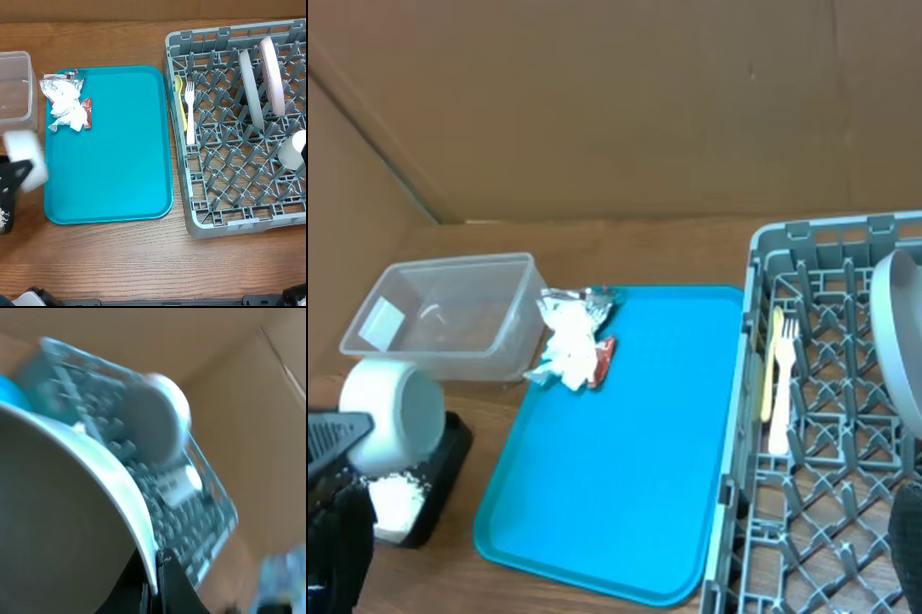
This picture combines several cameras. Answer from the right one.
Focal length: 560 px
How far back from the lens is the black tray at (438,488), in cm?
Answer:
Approx. 75.0 cm
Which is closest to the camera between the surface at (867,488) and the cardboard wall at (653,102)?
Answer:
The surface at (867,488)
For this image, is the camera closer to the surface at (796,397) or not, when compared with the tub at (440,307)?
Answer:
Yes
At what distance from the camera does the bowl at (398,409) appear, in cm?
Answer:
Approx. 51.7 cm
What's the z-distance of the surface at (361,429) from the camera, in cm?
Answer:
Approx. 49.5 cm
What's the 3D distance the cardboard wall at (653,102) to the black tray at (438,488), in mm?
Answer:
Approx. 600 mm
